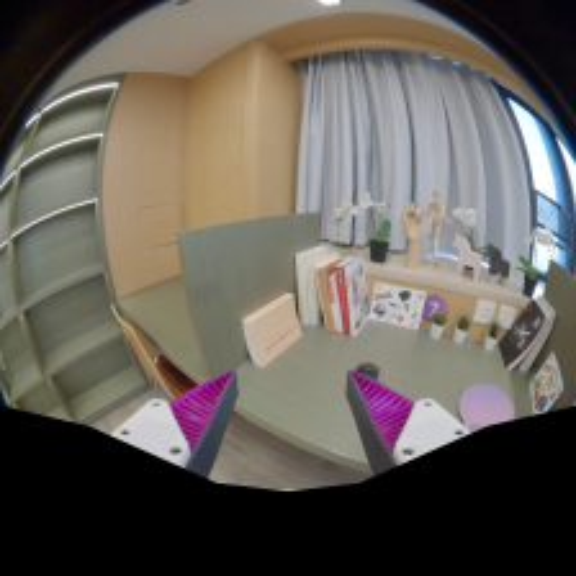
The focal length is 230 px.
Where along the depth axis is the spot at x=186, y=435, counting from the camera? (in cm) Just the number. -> 7.5
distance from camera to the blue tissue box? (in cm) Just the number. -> not visible
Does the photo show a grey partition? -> yes
